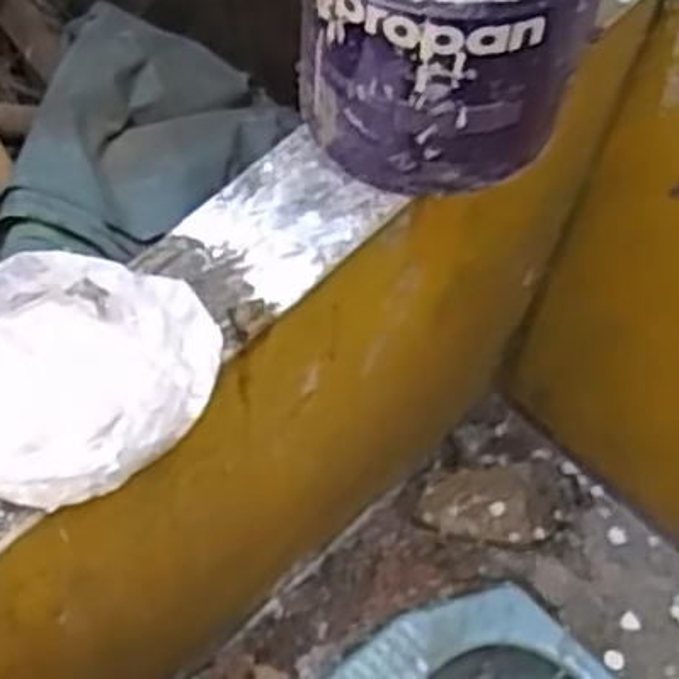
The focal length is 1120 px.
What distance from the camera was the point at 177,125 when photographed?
1134 mm

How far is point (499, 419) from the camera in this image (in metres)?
1.46

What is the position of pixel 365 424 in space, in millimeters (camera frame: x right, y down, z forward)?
(19, 73, 1003)

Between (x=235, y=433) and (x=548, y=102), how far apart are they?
0.971ft

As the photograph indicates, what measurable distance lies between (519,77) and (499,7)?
7.9 centimetres

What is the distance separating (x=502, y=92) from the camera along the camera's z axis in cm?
66.2

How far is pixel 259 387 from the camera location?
0.76 meters

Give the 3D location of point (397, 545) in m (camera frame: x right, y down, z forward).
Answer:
(0.064, 0.245, 1.391)

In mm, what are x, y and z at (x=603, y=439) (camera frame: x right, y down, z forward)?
(308, 117, 1411)

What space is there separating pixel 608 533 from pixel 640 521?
43 millimetres

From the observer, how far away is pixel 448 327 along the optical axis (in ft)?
3.39

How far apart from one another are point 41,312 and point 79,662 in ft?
1.19

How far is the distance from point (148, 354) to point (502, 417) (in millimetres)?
903

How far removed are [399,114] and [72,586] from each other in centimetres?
37.5

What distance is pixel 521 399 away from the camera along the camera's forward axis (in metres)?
1.45

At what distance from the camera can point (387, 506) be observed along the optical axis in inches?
55.06

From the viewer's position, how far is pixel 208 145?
1117 millimetres

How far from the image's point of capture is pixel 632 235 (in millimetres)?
1139
